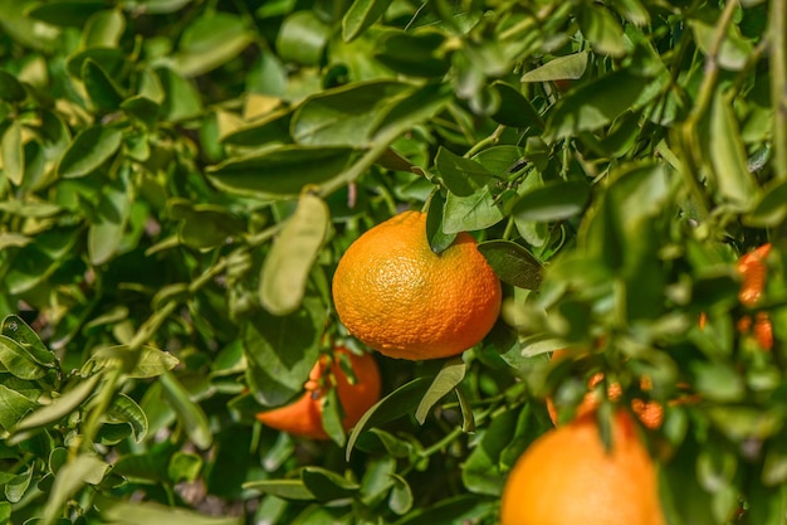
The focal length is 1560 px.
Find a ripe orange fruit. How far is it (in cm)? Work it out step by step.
Location: (415, 291)
Edges: (336, 272), (499, 311)
Apparent span = √((499 - 336)² + (311 - 272)²) = 168 px
True span ≈ 7.2 cm
Distance = focal length × true span / apparent span = 1560 × 7.2 / 168 = 66.9 cm
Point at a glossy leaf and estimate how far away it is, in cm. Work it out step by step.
Location: (280, 170)
Edges: (213, 180), (350, 159)
Apparent span = √((350 - 213)² + (180 - 159)²) = 139 px
True span ≈ 5.3 cm
Distance = focal length × true span / apparent span = 1560 × 5.3 / 139 = 59.5 cm
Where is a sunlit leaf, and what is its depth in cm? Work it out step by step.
Location: (293, 256)
Edges: (272, 312), (318, 197)
Apparent span = √((318 - 272)² + (312 - 197)²) = 124 px
True span ≈ 4.4 cm
Distance = focal length × true span / apparent span = 1560 × 4.4 / 124 = 55.4 cm
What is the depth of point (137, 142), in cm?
85.2
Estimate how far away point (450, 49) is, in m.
0.570
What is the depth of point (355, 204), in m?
0.828
